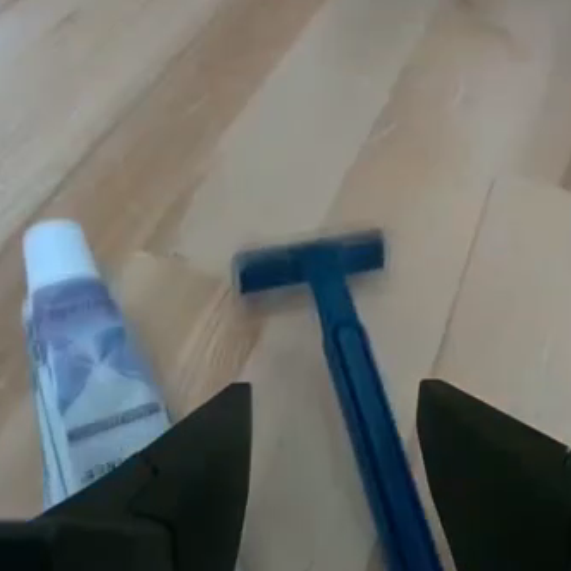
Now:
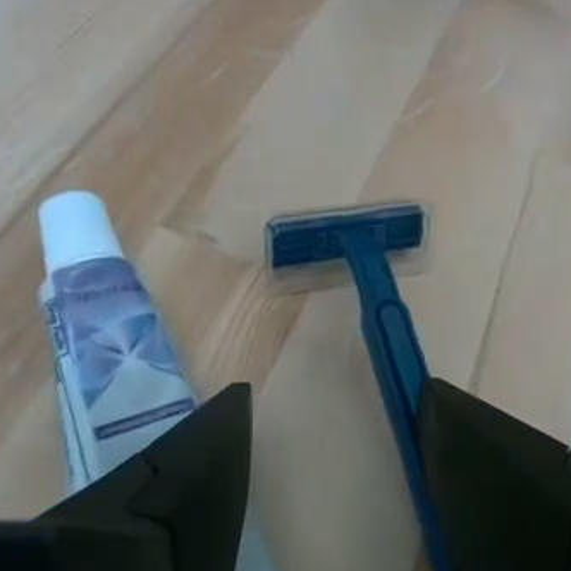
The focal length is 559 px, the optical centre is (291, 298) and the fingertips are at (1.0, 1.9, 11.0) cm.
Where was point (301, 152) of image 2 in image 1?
[271, 178]
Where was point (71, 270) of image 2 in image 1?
[48, 291]
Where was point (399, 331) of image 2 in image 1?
[356, 349]
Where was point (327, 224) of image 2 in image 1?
[292, 250]
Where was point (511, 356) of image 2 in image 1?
[466, 365]
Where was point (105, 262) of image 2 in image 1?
[79, 282]
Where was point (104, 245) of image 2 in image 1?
[80, 267]
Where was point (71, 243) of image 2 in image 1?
[50, 267]
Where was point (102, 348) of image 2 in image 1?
[74, 358]
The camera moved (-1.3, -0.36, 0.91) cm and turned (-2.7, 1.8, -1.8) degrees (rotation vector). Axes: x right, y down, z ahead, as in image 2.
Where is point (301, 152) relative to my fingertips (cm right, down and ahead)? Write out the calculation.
Match in image 1: (271, 178)
Lens distortion: small
Corrected for the turn = (271, 178) rotated by (2.7, -1.8, 1.8) degrees = (257, 149)
Shift in x = 257 − 301 = -44 px
Pixels from centre = 257 − 291 = -34 px
Depth = (focal length × move right − pixels from centre × move ahead) ÷ shift = (559 × (-1.3) − (-34) × 0.91) ÷ (-44) = (-726.7 − (-30.94)) ÷ (-44) = -695.76 ÷ (-44) = 15.8 cm
Right of the camera = (x − centre x) × depth ÷ focal length = (301 − 291) × 15.8 ÷ 559 = 0.3 cm
Down from the camera = (y − centre y) × depth ÷ focal length = (152 − 298) × 15.8 ÷ 559 = -4.1 cm
Offset = (right, down, depth) − fingertips = (0.3, -4.1, 15.8) − (1.0, 1.9, 11.0) = (-0.7, -6.0, 4.8) cm
If I closed now, would that point be between the fingertips? no
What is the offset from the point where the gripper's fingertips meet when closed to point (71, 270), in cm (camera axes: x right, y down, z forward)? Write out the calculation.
Match in image 1: (48, 291)
Lens distortion: small
Corrected for the turn = (48, 291) rotated by (2.7, -1.8, 1.8) degrees = (27, 256)
Shift in x = 27 − 71 = -44 px
Pixels from centre = 27 − 291 = -264 px
Depth = (focal length × move right − pixels from centre × move ahead) ÷ shift = (559 × (-1.3) − (-264) × 0.91) ÷ (-44) = (-726.7 − (-240.24)) ÷ (-44) = -486.46 ÷ (-44) = 11.1 cm
Right of the camera = (x − centre x) × depth ÷ focal length = (71 − 291) × 11.1 ÷ 559 = -4.4 cm
Down from the camera = (y − centre y) × depth ÷ focal length = (270 − 298) × 11.1 ÷ 559 = -0.6 cm
Offset = (right, down, depth) − fingertips = (-4.4, -0.6, 11.1) − (1.0, 1.9, 11.0) = (-5.4, -2.5, 0.1) cm
If I closed now, would that point be between the fingertips? no
